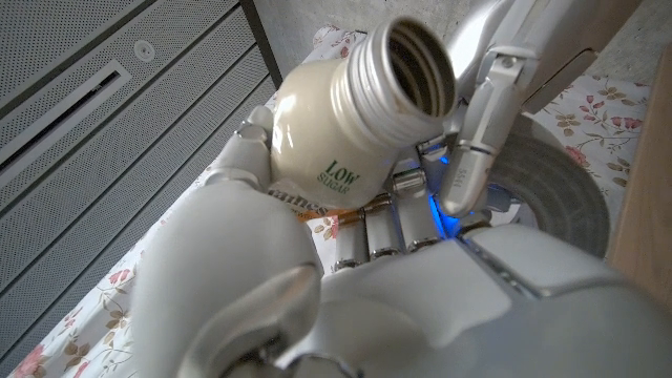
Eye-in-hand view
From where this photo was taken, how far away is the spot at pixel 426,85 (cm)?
About 8.8 centimeters.

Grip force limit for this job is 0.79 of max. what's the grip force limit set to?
The grip force limit is 0.79 of max.

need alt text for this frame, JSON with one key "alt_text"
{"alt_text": "A white robot hand holding an open cream-coloured bottle above a floral-patterned cloth"}

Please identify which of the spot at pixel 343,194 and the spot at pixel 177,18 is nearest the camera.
The spot at pixel 343,194.

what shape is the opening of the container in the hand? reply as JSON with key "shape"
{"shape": "round"}

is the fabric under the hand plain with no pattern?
No, it has a floral print.

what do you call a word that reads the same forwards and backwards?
A palindrome

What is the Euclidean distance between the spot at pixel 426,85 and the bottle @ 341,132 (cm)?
About 3.6 centimeters.

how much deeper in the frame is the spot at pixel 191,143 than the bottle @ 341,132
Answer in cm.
About 120.6 centimeters.

